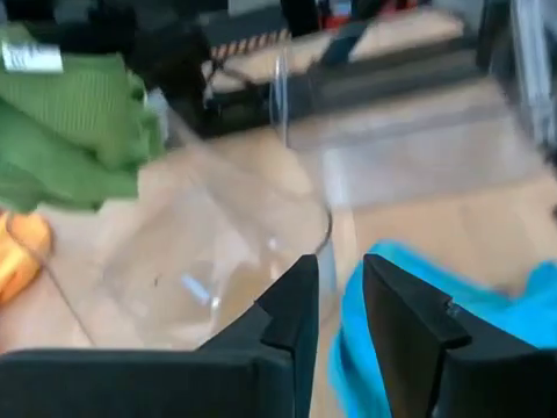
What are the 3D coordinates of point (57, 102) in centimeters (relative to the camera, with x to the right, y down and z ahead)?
(-11.1, -5.3, 19.7)

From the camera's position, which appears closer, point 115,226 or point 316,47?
point 316,47

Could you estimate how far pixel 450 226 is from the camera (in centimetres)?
32.7

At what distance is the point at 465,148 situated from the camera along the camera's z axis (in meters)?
0.298

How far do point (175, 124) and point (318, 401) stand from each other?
0.352 meters

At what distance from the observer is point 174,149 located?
1.656 feet

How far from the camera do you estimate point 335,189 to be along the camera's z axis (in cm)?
35.6

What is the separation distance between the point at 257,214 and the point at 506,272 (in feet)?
0.781

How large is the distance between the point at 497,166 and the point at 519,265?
0.087 metres

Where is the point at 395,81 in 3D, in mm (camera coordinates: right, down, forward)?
(133, -144, 419)

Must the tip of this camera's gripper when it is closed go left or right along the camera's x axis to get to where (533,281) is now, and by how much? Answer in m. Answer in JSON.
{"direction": "right", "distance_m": 0.170}

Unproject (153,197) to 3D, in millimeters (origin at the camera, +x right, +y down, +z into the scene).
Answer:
(-149, -13, 462)

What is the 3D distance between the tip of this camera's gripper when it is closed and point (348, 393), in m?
0.175

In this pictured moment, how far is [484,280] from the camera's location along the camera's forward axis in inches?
11.41

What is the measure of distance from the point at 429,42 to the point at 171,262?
36.6 centimetres

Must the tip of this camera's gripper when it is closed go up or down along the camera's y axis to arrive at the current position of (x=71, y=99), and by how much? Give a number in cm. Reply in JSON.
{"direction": "up", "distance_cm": 7.7}

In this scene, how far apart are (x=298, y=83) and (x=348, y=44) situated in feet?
0.210

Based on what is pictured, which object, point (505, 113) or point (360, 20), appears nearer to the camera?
point (505, 113)

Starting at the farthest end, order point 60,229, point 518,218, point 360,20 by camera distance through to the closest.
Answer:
point 60,229, point 360,20, point 518,218

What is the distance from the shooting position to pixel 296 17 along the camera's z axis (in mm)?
844

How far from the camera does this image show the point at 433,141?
0.957ft

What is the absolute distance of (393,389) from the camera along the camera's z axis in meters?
0.078

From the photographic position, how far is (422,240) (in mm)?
326

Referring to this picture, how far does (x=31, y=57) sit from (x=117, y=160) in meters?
0.064

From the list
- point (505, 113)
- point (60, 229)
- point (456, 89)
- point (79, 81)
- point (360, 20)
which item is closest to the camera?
point (79, 81)

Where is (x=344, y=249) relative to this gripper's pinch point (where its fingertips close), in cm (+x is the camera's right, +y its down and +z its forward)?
(4.3, 1.7, 23.7)

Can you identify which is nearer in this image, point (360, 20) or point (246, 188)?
point (360, 20)
